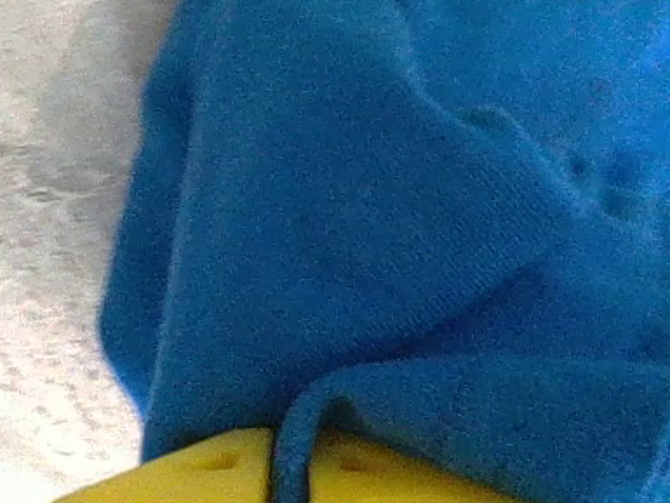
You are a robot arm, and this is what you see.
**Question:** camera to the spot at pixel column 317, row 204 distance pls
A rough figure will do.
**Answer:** about 10 cm

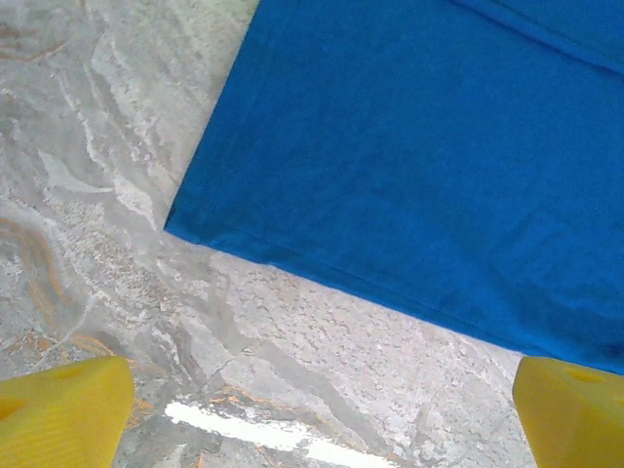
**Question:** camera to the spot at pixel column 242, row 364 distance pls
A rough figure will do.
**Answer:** about 21 cm

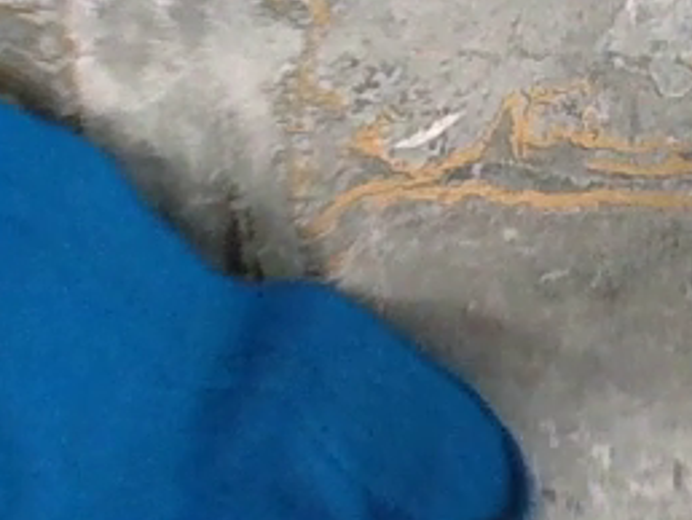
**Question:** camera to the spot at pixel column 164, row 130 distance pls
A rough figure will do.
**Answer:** about 16 cm

